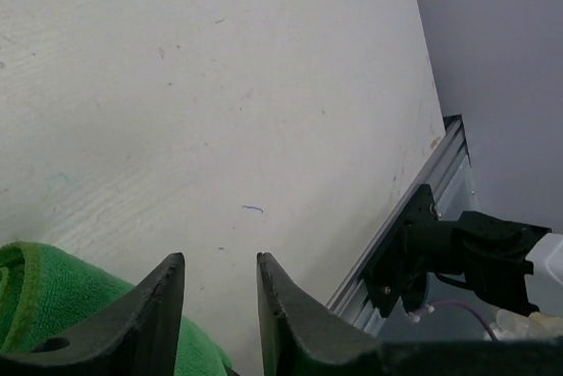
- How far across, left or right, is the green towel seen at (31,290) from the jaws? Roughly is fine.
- Left by 0.07 m
